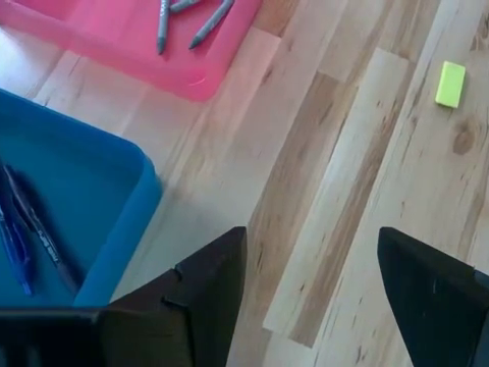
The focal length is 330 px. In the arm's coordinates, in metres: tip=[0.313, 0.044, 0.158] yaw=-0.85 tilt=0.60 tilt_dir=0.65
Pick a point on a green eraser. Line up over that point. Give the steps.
Green eraser: pixel (452, 75)
Where the gripper would land: (291, 259)
Offset right in the image ≈ 0.158 m
Offset up in the image ≈ 0.175 m
Image right, in the arm's axes = (cos(yaw), sin(yaw)) = (cos(-0.85), sin(-0.85)) = (0.660, -0.751)
Image up, in the arm's axes = (-sin(yaw), cos(yaw)) = (0.751, 0.660)
Move = offset right · image right + offset up · image up = 0.158 · (0.660, -0.751) + 0.175 · (0.751, 0.660) = (0.236, -0.003) m
New position = tip + move = (0.313, 0.044) + (0.236, -0.003) = (0.549, 0.041) m
Length of the move = √(0.236² + (-0.003)²) = 0.236 m
Lined up before moving (within 0.02 m)? 0.236 ≥ 0.02, so no
